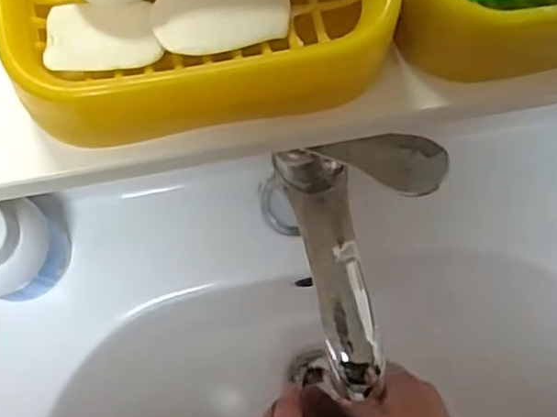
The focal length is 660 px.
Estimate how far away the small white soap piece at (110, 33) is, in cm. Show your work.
Edges: (43, 52), (163, 50)
Real size ≈ 3.6 cm
Size in the image = sqrt((163 - 43)^2 + (52 - 50)^2) = 120 px
Depth = focal length * real size / size in the image = 660 * 3.6 / 120 = 19.8 cm
